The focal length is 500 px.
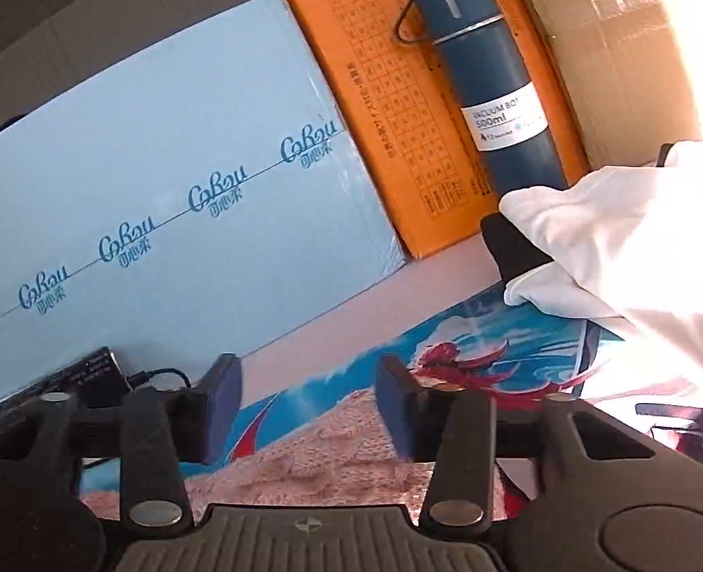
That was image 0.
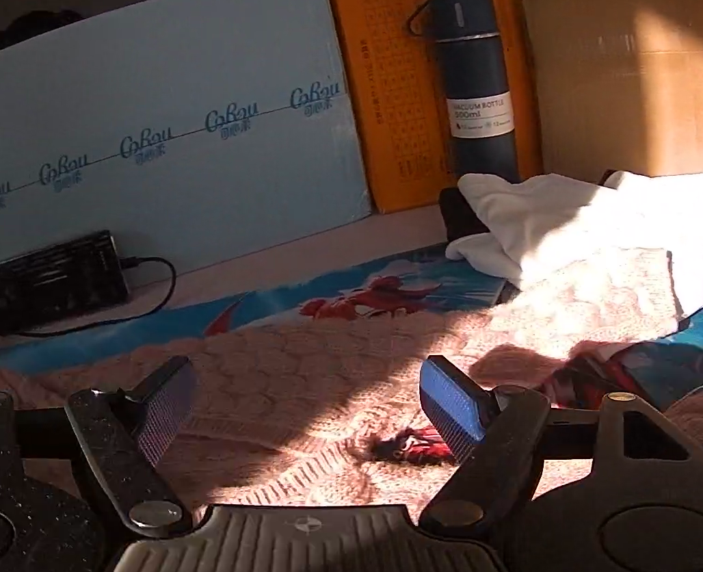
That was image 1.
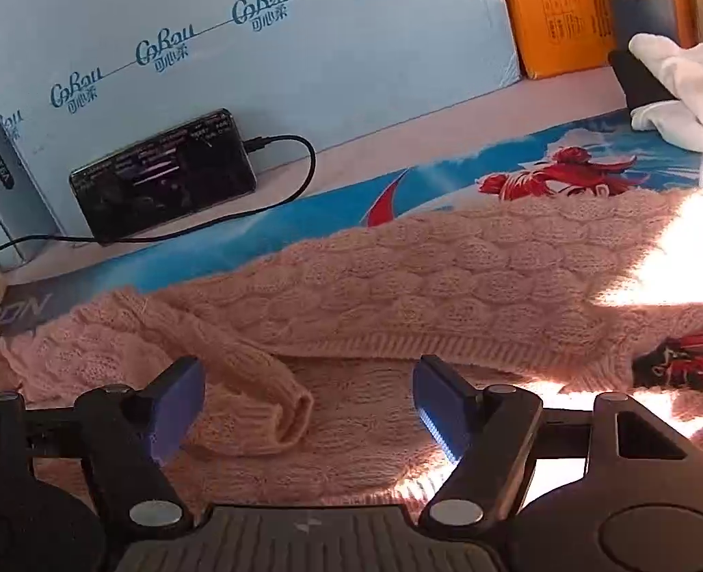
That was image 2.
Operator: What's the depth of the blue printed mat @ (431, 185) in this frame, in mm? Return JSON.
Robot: {"result_mm": 331}
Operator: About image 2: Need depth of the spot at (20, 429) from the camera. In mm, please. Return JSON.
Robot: {"result_mm": 69}
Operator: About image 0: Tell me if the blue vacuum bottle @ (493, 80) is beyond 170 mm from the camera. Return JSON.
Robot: {"result": true}
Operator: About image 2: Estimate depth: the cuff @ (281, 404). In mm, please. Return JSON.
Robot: {"result_mm": 193}
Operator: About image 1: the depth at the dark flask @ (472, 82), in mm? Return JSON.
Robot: {"result_mm": 439}
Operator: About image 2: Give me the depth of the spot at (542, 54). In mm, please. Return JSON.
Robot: {"result_mm": 418}
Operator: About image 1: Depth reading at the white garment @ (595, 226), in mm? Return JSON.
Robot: {"result_mm": 350}
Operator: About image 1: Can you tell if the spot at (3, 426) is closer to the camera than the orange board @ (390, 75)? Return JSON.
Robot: {"result": true}
